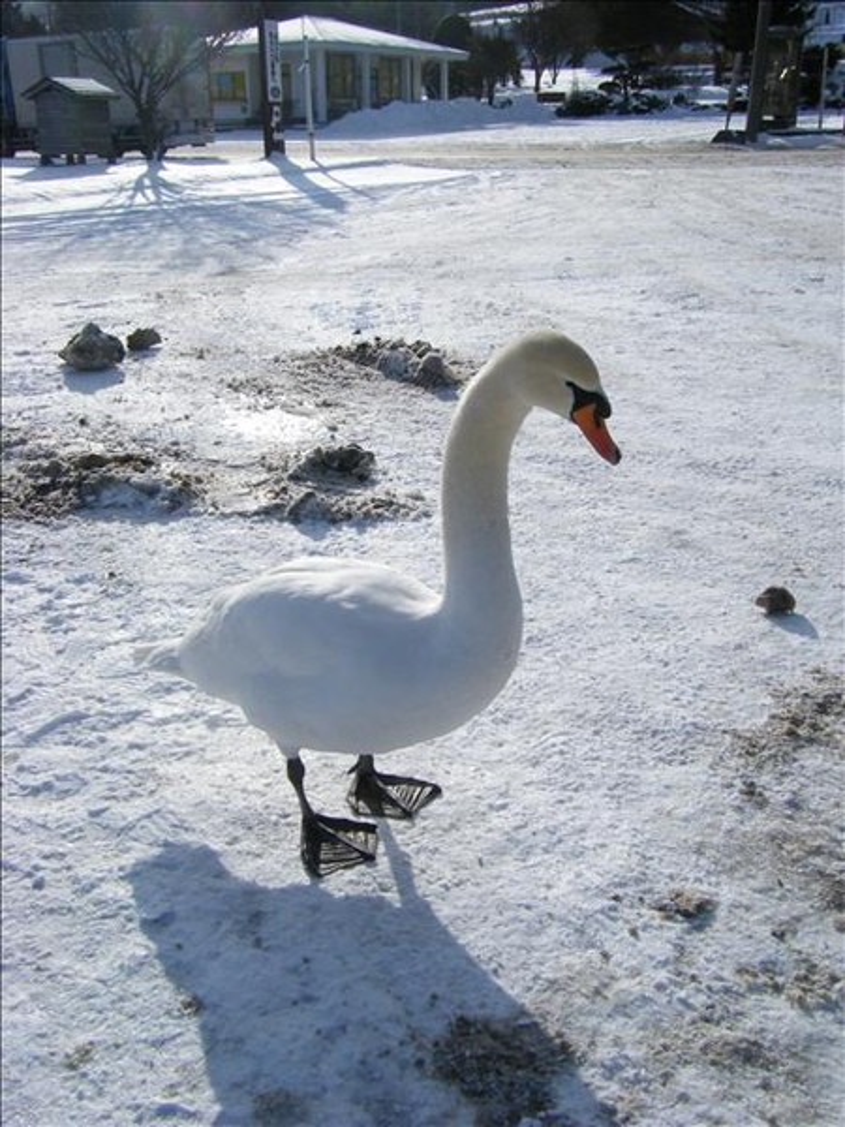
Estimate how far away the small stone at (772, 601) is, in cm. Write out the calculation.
Edge pixels: (754, 601), (795, 601)
Physical size ≈ 15.4 cm
Apparent size = 795 - 754 = 41 px
Focal length ≈ 990 px
Distance = focal length · physical size / apparent size = 990 · 15.4 / 41 = 371.9 cm
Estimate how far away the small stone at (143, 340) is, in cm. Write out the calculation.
Edge pixels: (125, 340), (161, 340)
Physical size ≈ 26.2 cm
Apparent size = 161 - 125 = 36 px
Distance = focal length · physical size / apparent size = 990 · 26.2 / 36 = 720.5 cm
